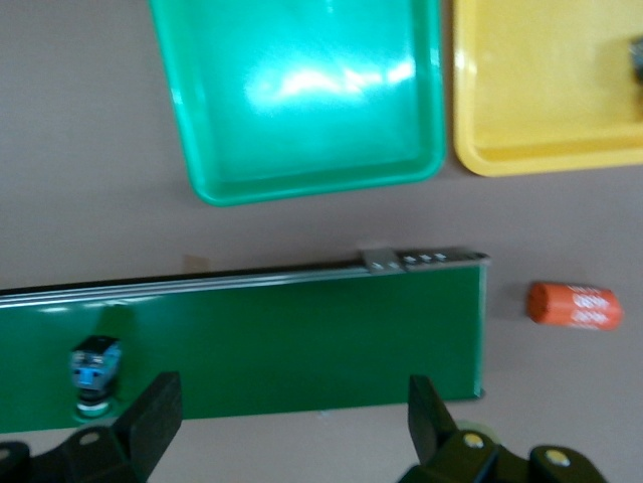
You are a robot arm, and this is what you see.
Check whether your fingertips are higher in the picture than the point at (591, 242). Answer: no
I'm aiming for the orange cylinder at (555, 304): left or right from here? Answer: right
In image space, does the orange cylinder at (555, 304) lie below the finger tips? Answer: no
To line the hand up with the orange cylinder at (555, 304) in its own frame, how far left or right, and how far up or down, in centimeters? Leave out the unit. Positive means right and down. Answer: 25.9, 3.4
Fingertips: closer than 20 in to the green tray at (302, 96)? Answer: yes
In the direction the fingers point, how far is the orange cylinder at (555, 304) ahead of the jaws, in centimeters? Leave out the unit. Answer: 24.1
